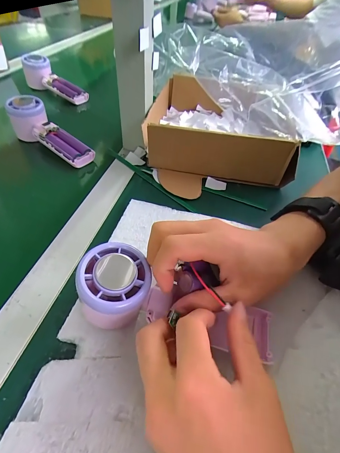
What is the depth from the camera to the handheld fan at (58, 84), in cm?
54.9
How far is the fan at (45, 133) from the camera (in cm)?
40.4
